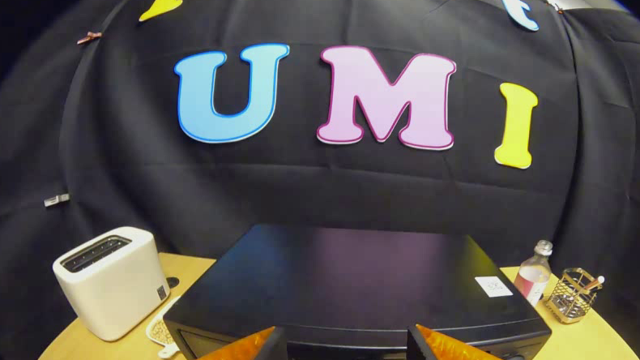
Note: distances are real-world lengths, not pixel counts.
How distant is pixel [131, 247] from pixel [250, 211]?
37.5 cm

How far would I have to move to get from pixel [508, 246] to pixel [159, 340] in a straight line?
102.2 cm

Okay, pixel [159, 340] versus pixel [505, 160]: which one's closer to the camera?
Pixel [159, 340]

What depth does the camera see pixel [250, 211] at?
70.7 cm

